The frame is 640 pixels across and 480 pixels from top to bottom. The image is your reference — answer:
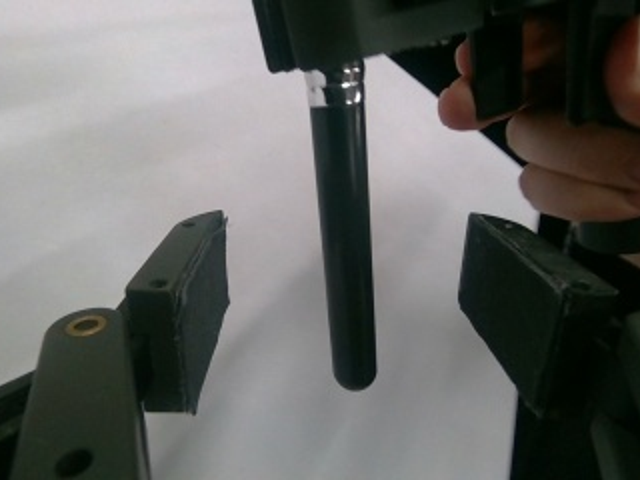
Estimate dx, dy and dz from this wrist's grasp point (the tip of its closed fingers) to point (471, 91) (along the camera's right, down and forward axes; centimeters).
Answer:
(4.2, -4.9, 2.7)

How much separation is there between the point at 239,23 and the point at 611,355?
332 millimetres

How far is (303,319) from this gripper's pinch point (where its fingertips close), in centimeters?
8.7

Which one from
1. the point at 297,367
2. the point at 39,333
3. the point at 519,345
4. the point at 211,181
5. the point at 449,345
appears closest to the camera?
the point at 519,345

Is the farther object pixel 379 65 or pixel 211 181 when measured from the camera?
pixel 379 65

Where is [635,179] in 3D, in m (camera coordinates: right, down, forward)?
(0.093, -0.018, 0.132)

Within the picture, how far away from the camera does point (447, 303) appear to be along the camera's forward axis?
0.831ft

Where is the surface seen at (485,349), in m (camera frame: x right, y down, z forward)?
(0.092, 0.061, 0.246)

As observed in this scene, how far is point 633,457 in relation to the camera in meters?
0.062

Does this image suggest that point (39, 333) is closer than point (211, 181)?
Yes

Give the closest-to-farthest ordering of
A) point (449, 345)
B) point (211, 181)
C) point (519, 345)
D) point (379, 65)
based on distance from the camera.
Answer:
point (519, 345), point (211, 181), point (449, 345), point (379, 65)

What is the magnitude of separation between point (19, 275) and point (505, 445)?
0.219 metres

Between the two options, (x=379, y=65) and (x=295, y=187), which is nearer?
(x=295, y=187)

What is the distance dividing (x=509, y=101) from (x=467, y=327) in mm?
148

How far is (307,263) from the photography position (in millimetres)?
214

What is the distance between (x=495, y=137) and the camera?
46.1cm

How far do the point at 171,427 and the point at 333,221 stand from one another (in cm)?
9.0

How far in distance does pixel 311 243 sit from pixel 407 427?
0.316ft

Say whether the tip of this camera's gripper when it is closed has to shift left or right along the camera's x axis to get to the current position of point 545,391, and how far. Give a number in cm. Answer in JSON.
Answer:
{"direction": "right", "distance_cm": 3.4}

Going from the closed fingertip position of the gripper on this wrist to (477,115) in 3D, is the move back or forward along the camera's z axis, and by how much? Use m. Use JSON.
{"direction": "forward", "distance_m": 0.028}

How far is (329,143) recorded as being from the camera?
9.2 cm

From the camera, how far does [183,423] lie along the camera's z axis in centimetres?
13.9

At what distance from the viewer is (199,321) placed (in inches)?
3.19

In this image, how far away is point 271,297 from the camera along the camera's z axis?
189 millimetres

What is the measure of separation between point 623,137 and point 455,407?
136mm

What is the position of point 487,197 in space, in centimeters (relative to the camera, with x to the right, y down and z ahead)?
(13.8, -3.6, 36.6)

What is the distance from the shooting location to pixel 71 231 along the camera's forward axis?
15.8 centimetres
